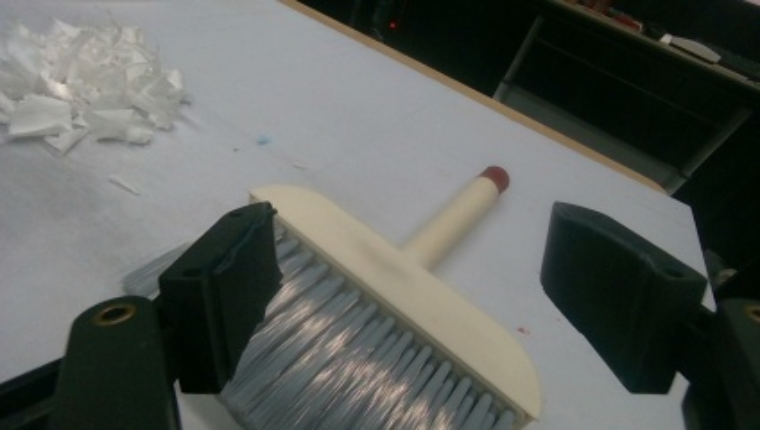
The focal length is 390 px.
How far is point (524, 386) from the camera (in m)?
0.157
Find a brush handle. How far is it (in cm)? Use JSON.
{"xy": [434, 240], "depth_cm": 23.4}
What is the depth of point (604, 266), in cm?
7.8
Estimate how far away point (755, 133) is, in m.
1.263
